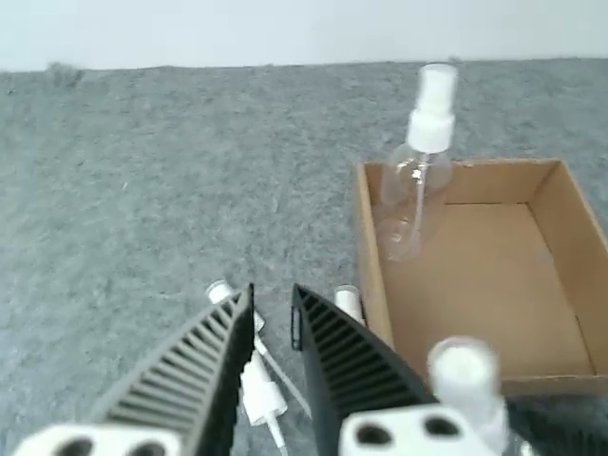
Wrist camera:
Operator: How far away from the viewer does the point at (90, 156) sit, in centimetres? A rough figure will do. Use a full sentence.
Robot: Measured from the camera, the point at (90, 156) is 40 cm away.
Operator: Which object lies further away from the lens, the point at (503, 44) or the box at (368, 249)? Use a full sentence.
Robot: In this photo, of the point at (503, 44) and the box at (368, 249), the more distant one is the point at (503, 44).
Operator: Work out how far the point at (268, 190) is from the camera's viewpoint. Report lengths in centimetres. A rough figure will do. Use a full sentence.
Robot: Along the camera's viewing axis, the point at (268, 190) is 38 cm out.
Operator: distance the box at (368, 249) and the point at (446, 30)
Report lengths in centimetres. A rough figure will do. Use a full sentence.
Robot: The distance of the box at (368, 249) from the point at (446, 30) is about 34 cm.
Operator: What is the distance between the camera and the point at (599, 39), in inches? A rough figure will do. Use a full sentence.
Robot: The point at (599, 39) sits 20 in from the camera.
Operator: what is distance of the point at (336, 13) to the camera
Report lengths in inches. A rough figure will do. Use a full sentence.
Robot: In this image, the depth of the point at (336, 13) is roughly 19 in.
